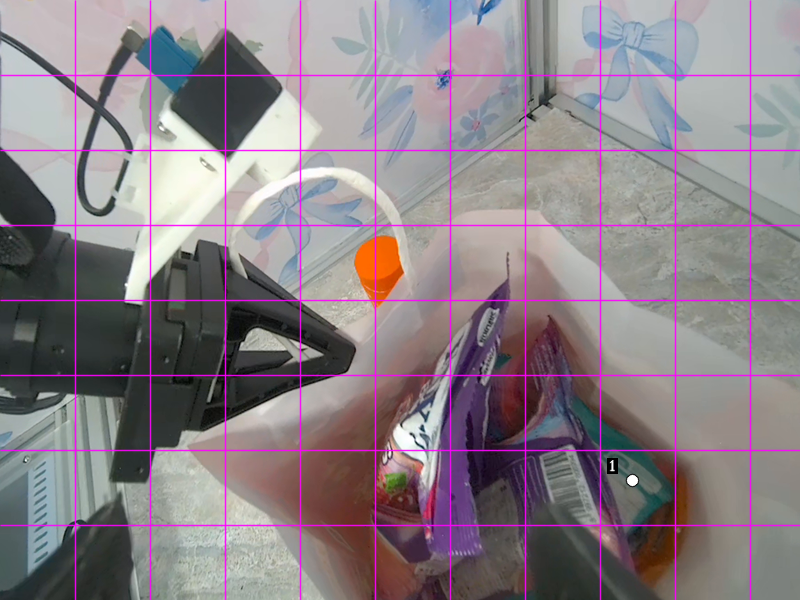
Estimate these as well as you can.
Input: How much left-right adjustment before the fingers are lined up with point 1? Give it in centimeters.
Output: For point 1: 17.3 cm right.
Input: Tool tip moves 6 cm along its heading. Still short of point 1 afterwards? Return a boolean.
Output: true
